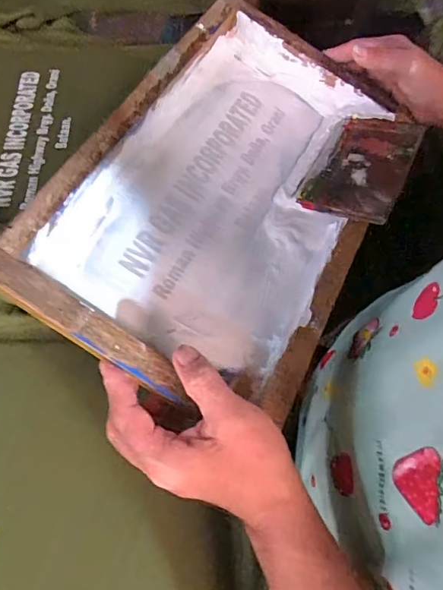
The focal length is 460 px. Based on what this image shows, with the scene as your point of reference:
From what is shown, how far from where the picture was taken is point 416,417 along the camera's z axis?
34.2cm

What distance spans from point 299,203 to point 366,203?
0.07 metres

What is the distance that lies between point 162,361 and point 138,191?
17.8cm

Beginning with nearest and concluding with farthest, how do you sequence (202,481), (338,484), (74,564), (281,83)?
(202,481) < (338,484) < (74,564) < (281,83)

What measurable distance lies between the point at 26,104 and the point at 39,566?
0.58m

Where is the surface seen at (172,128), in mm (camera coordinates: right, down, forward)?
(-55, -187, 486)

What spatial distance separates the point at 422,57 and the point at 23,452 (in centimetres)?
57.3

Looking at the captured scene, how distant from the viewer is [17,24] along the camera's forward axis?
0.73m

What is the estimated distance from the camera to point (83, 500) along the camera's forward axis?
1.555ft

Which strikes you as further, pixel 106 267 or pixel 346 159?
pixel 346 159

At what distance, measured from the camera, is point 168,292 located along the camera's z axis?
0.43m

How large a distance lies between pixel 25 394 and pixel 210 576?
0.811 feet

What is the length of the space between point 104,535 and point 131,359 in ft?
0.66

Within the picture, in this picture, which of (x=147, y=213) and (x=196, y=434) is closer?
(x=196, y=434)

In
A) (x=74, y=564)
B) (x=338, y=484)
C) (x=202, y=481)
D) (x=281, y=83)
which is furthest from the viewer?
(x=281, y=83)

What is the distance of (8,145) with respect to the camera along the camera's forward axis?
0.62 m

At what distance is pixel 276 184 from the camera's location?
49.4 cm

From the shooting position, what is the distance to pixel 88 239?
424 mm

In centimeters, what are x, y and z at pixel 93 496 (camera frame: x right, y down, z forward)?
(-12.5, 18.8, 47.7)

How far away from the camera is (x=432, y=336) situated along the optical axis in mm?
341

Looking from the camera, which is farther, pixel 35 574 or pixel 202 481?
pixel 35 574

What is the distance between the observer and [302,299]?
456mm

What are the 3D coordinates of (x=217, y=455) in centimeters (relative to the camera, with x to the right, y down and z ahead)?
(-0.3, 10.2, 32.1)
